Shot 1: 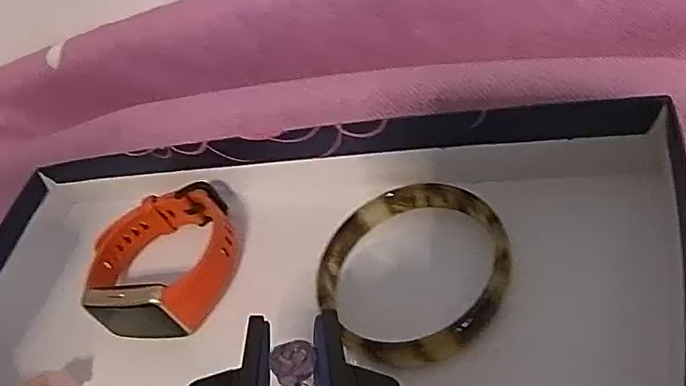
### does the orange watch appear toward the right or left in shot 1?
left

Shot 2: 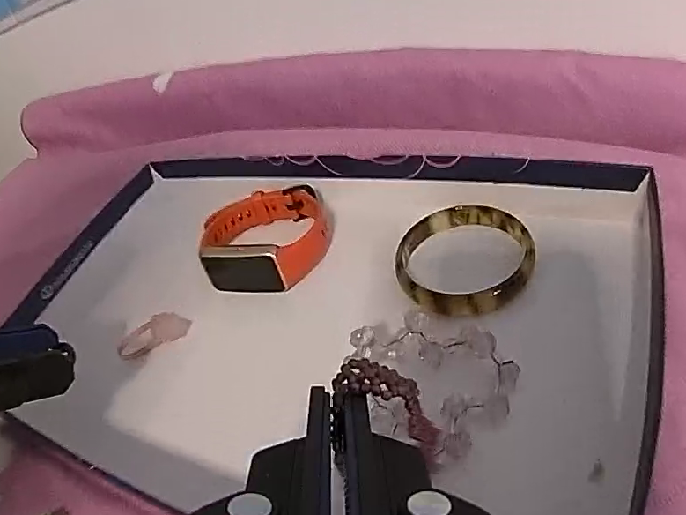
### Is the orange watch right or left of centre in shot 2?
left

